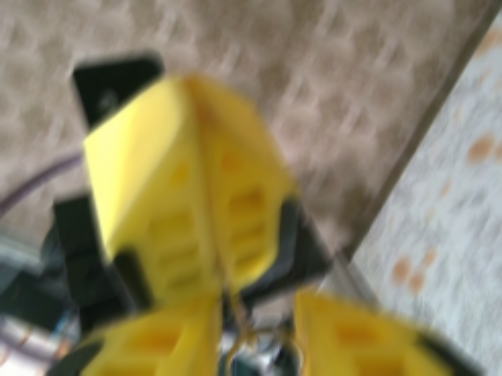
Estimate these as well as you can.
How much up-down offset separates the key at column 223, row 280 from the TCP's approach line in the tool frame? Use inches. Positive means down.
-0.5
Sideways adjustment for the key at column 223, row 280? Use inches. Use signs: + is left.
+0.4
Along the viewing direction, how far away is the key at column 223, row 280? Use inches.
3.3
